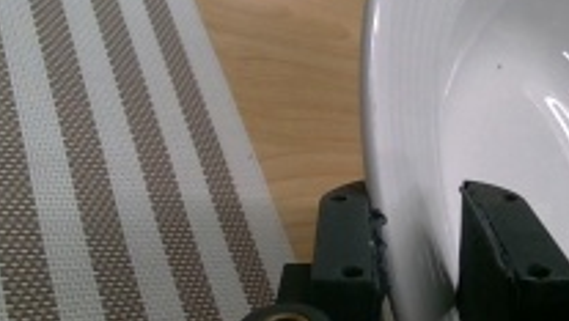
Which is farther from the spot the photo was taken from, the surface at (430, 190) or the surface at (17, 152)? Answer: surface at (17, 152)
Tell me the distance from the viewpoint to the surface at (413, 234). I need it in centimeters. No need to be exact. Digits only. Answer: 9
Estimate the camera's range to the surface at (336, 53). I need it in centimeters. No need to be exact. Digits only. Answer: 32
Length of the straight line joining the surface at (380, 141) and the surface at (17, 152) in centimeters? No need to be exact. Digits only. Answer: 13
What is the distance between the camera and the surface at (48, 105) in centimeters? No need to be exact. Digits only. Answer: 20
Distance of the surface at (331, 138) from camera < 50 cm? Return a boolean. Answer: True
